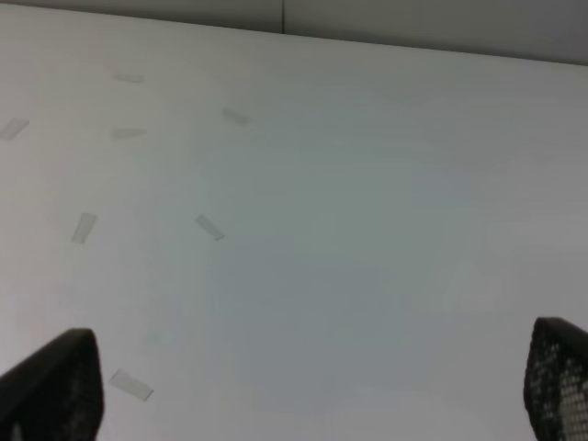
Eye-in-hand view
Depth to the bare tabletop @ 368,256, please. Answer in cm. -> Around 44.9 cm.
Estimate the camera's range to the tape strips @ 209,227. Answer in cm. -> 45.9 cm.
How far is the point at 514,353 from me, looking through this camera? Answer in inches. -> The point at 514,353 sits about 15.6 in away.
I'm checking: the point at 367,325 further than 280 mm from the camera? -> Yes.
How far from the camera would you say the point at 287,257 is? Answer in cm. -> I'd estimate 44.0 cm.
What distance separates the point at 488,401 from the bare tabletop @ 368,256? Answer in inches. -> approx 5.4 in
